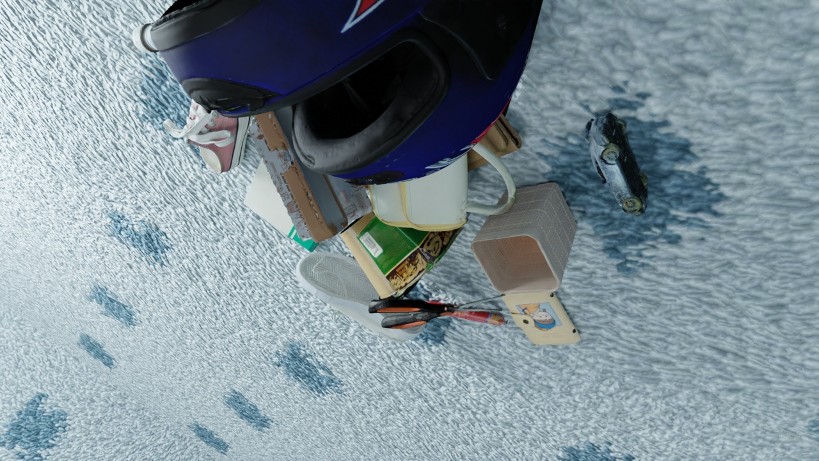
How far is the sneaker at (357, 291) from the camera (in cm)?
102.4
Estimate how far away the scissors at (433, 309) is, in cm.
88.9
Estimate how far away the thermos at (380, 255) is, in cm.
90.7
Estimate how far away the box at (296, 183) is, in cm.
68.9
